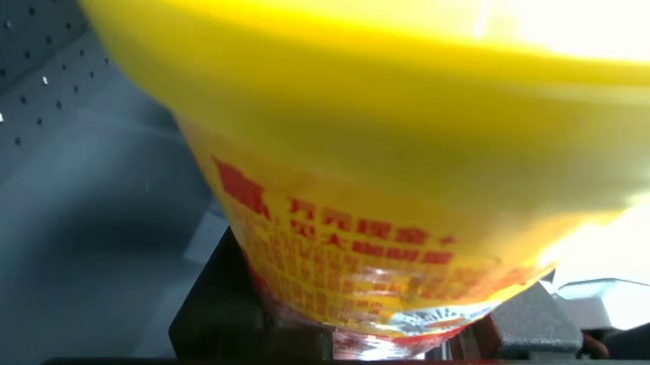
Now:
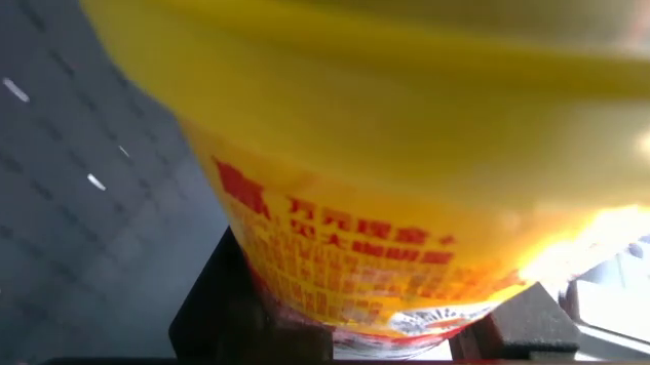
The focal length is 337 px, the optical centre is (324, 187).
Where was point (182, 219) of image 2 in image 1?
[20, 162]
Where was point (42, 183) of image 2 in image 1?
out of view
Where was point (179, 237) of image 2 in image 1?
[15, 179]
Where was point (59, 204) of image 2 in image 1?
out of view
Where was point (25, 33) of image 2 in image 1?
out of view
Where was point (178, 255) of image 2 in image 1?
[13, 196]
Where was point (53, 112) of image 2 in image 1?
out of view
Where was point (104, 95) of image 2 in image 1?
out of view
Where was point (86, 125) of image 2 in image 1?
out of view
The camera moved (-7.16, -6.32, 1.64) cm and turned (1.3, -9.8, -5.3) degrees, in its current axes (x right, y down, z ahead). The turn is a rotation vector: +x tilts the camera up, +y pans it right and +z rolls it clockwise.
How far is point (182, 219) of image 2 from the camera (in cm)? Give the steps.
In image 1: (20, 162)
Lens distortion: small
Without the rotation = (20, 162) rotated by (-1.3, 9.8, 5.3) degrees = (114, 150)
Parallax in y = 150 − 219 = -69 px
Pixels from centre = 150 − 187 = -37 px
Depth = (focal length × move down − pixels from centre × move ahead) ÷ parallax = (337 × (-6.32) − (-37) × 1.64) ÷ (-69) = (-2129.84 − (-60.68)) ÷ (-69) = -2069.16 ÷ (-69) = 30.0 cm
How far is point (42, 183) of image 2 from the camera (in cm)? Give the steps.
In image 1: out of view, so can't triangulate
Depth by eye ≈ 18.2 cm
